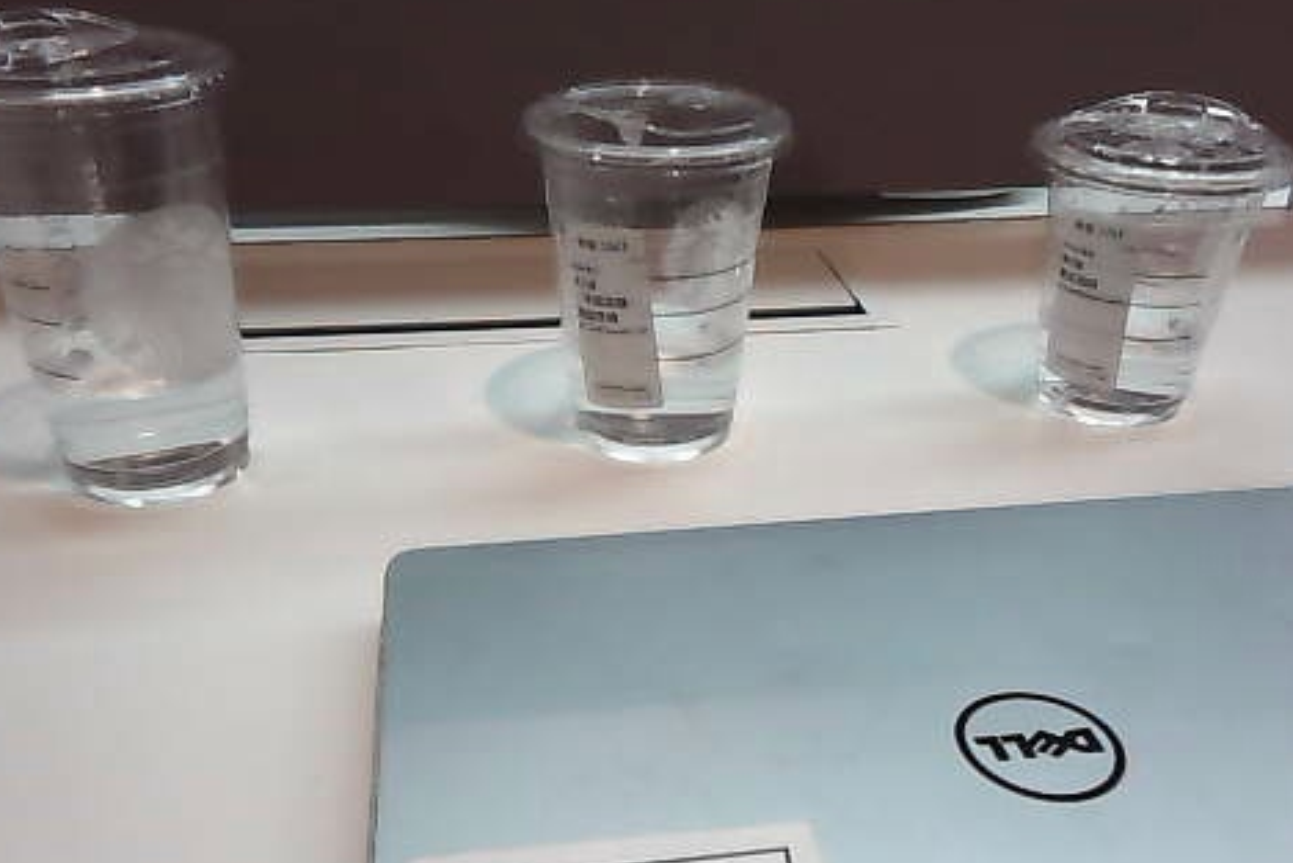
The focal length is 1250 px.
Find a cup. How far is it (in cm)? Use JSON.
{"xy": [81, 117], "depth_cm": 37.5}
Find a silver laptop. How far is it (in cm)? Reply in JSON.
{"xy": [1139, 767], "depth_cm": 31.2}
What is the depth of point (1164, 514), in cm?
41.3
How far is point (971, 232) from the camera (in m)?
0.727
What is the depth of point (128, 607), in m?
0.398
